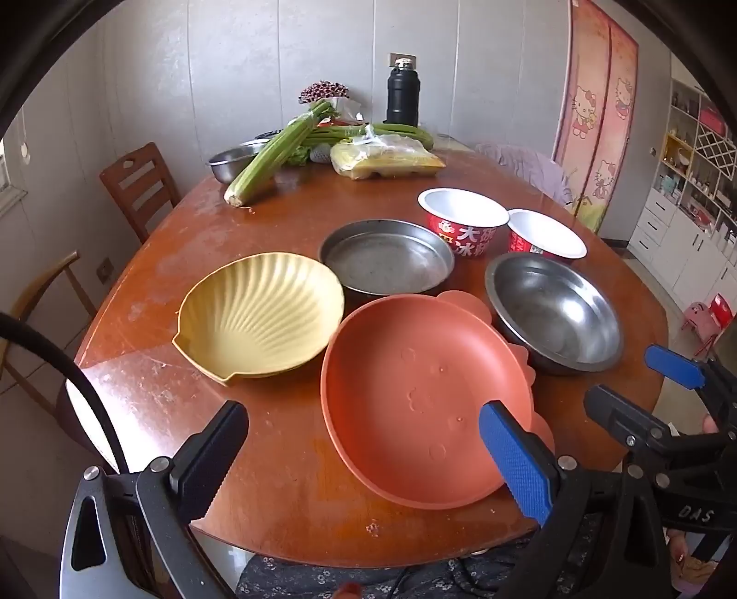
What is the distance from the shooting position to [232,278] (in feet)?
0.837

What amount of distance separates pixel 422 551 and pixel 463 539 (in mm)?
25

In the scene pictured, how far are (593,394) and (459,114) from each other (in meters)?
1.446

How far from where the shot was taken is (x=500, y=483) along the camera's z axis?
0.120 m

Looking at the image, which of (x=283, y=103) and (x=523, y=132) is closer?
(x=283, y=103)

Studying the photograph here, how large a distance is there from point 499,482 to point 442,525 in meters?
0.043

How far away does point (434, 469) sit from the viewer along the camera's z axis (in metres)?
0.150

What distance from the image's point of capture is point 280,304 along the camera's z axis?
24.5 centimetres

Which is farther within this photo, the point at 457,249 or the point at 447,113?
the point at 447,113

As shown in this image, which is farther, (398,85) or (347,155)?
(398,85)

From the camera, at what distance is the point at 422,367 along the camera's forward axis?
202 mm

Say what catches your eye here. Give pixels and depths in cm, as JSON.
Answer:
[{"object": "yellow shell-shaped dish", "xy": [262, 317], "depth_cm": 23.5}, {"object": "orange plate", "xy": [414, 396], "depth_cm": 18.5}, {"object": "oval wooden table", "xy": [286, 216], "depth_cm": 38.4}, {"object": "bagged package", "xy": [387, 159], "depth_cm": 46.0}, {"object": "flat steel pan", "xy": [387, 255], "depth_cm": 30.6}, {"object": "black flask", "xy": [402, 91], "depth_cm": 62.4}]

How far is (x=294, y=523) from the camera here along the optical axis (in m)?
0.130

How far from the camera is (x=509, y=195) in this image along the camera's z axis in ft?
1.582

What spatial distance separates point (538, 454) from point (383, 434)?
10.7 cm

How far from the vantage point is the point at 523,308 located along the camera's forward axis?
0.246 m

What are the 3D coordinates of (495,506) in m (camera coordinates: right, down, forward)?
(0.079, 0.113, 0.132)

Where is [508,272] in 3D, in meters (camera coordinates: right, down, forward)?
(0.134, -0.047, 0.239)
